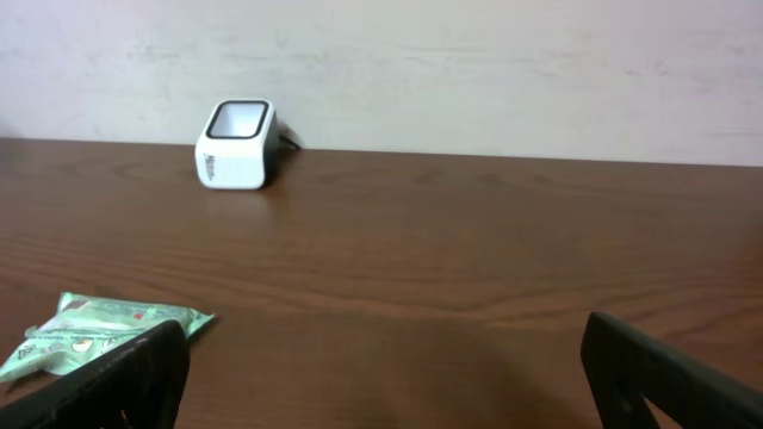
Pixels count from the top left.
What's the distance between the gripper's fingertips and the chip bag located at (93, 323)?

10.8in

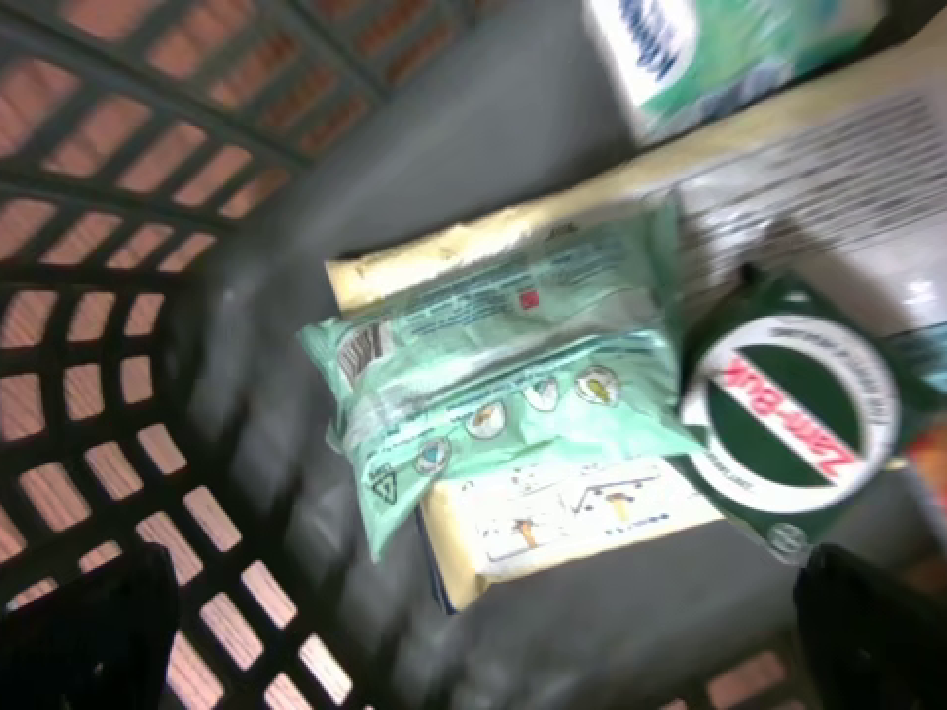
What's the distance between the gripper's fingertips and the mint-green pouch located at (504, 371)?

3.4in

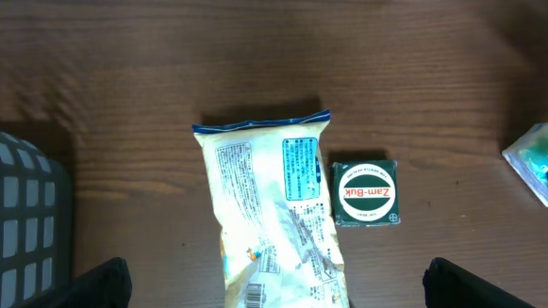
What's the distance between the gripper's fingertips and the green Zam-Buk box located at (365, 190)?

8.7in

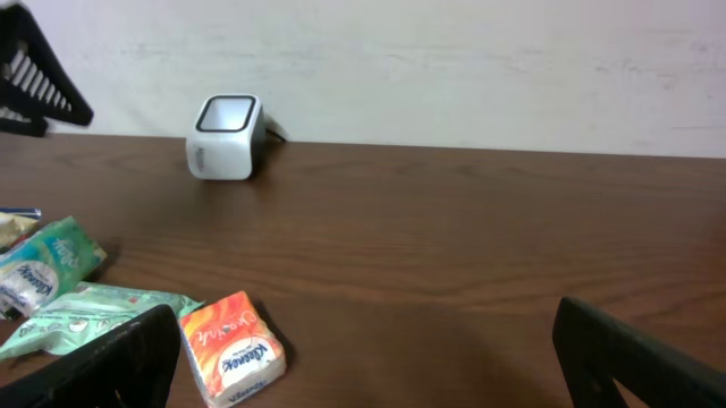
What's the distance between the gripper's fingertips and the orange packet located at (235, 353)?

6.9in

